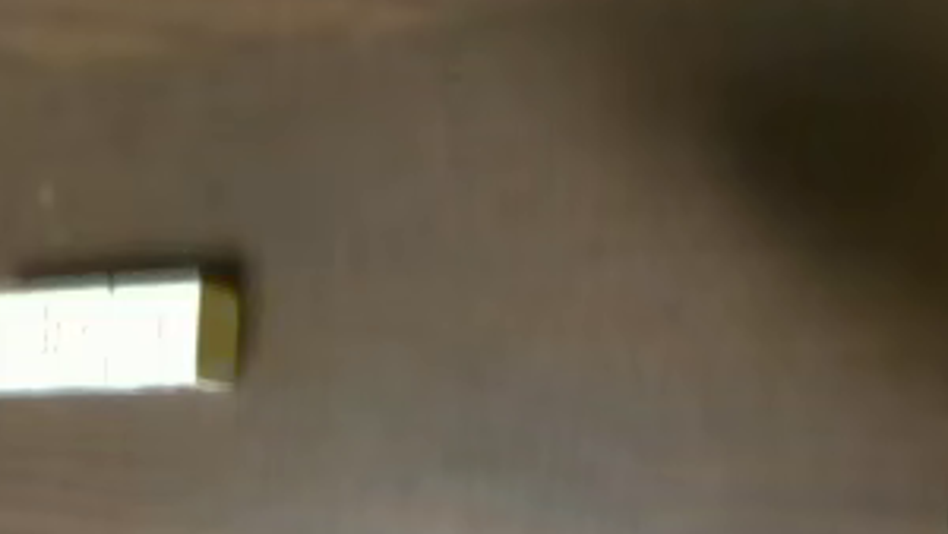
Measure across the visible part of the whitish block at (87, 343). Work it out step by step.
Physical size: about 3.5 cm
Edge pixels: (85, 278), (90, 392)
Size in the image = sqrt((90 - 85)^2 + (392 - 278)^2) = 114 px
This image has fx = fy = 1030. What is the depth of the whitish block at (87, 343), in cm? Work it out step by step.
Depth = focal length * physical size / size in the image = 1030 * 3.5 / 114 = 31.6 cm
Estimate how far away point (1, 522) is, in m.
0.336
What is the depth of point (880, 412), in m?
0.281
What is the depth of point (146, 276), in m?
0.351
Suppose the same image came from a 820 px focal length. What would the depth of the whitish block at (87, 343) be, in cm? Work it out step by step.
Depth = focal length * physical size / size in the image = 820 * 3.5 / 114 = 25.2 cm
